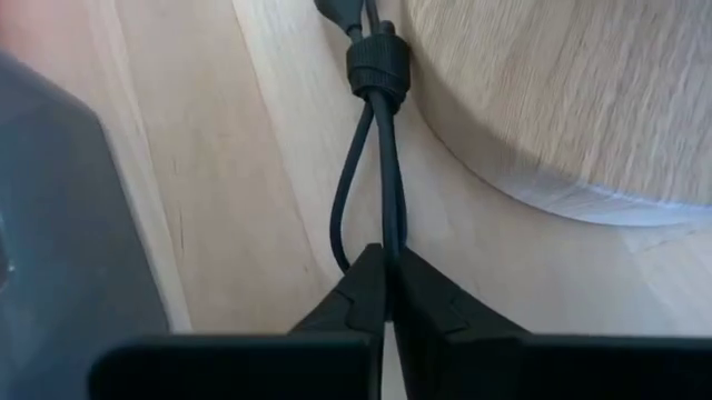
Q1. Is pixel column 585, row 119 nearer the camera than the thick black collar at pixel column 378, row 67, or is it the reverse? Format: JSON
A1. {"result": "pixel column 585, row 119"}

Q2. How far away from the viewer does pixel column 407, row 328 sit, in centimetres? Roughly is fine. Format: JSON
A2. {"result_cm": 8}

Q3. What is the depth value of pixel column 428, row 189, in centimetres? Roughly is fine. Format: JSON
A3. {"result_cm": 12}

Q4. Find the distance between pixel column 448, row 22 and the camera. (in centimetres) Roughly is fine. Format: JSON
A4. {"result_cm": 9}

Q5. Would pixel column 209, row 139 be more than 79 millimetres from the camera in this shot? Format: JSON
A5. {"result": true}

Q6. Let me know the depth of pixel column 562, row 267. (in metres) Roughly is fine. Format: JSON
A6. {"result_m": 0.11}

